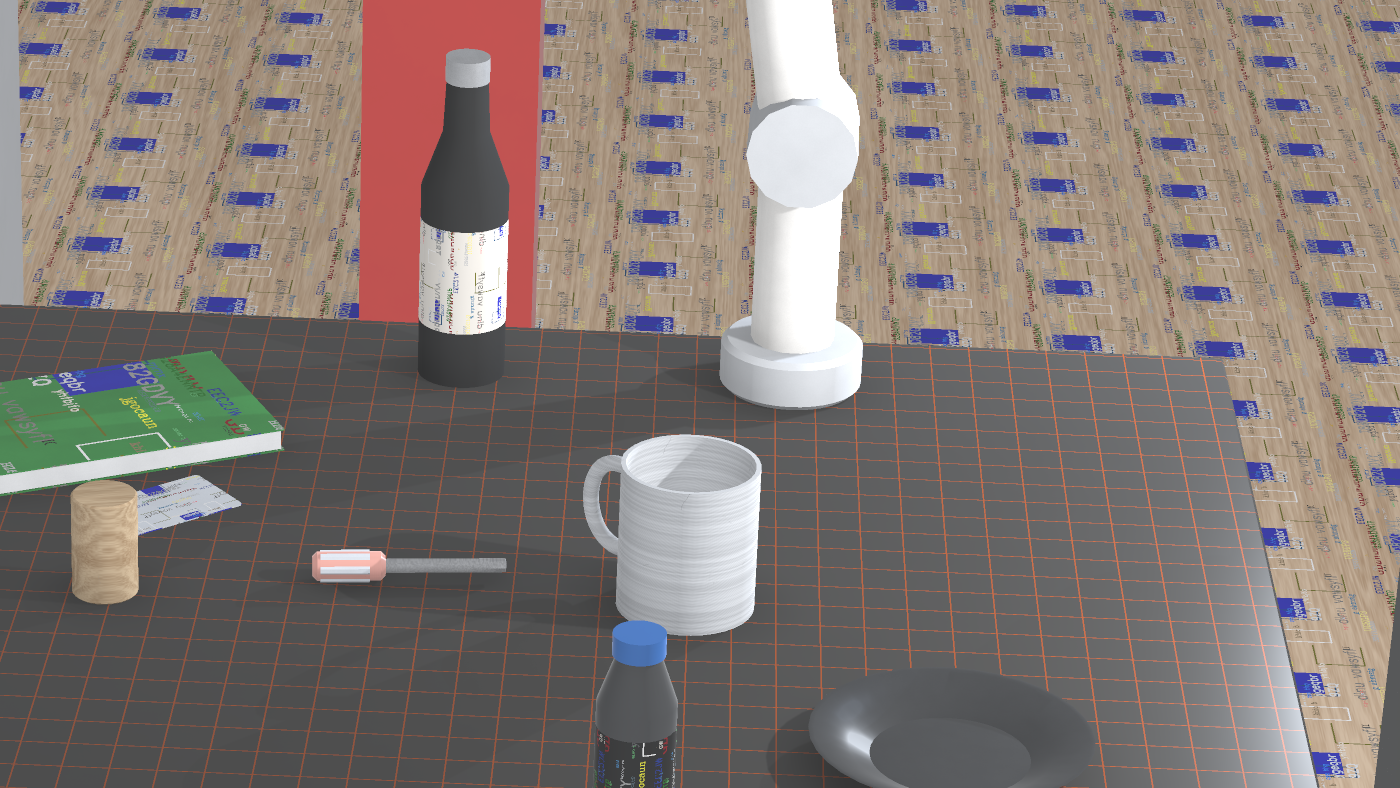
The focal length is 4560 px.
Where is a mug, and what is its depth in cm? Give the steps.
Location: (682, 531)
Endpoints: (672, 435), (672, 634)
Apparent size = 634 - 435 = 199 px
True size ≈ 12.8 cm
Distance = focal length × true size / apparent size = 4560 × 12.8 / 199 = 293.3 cm
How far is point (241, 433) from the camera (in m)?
3.014
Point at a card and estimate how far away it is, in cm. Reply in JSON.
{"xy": [180, 503], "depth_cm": 294.7}
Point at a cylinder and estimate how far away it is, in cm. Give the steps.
Location: (104, 542)
Endpoints: (104, 480), (104, 604)
Apparent size = 604 - 480 = 124 px
True size ≈ 7.6 cm
Distance = focal length × true size / apparent size = 4560 × 7.6 / 124 = 279.5 cm
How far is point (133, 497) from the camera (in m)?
2.801
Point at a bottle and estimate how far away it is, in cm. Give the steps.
Location: (464, 237)
Endpoints: (461, 387), (467, 49)
Apparent size = √((467 - 461)² + (387 - 49)²) = 338 px
True size ≈ 23.7 cm
Distance = focal length × true size / apparent size = 4560 × 23.7 / 338 = 319.7 cm
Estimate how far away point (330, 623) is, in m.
2.804
